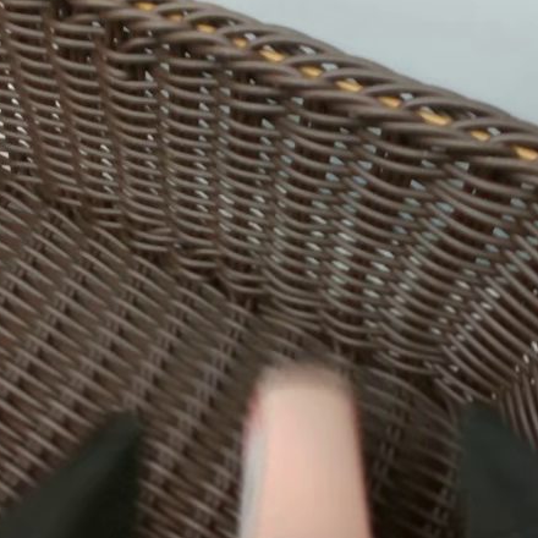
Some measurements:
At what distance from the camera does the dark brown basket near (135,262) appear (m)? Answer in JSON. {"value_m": 0.260}
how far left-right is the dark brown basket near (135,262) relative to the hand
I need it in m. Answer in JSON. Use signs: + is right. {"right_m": -0.053}
